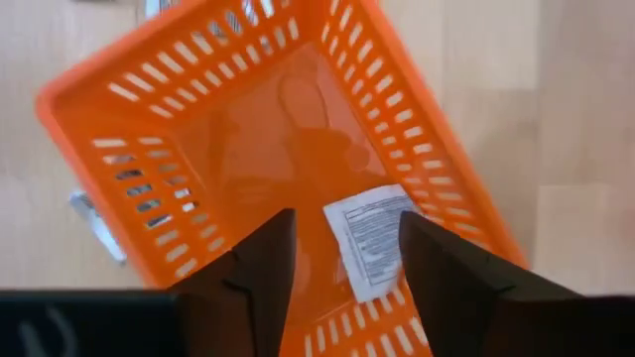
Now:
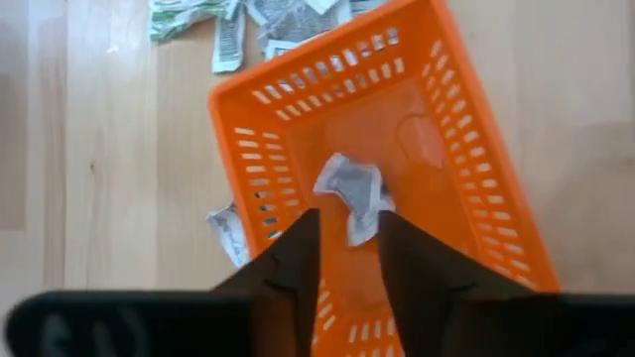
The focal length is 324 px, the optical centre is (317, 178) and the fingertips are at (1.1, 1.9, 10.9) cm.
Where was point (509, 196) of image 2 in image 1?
[449, 159]
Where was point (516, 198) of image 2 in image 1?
[458, 161]
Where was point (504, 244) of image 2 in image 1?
[446, 209]
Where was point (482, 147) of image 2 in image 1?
[410, 109]
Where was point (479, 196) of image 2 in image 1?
[410, 163]
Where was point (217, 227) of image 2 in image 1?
[86, 211]
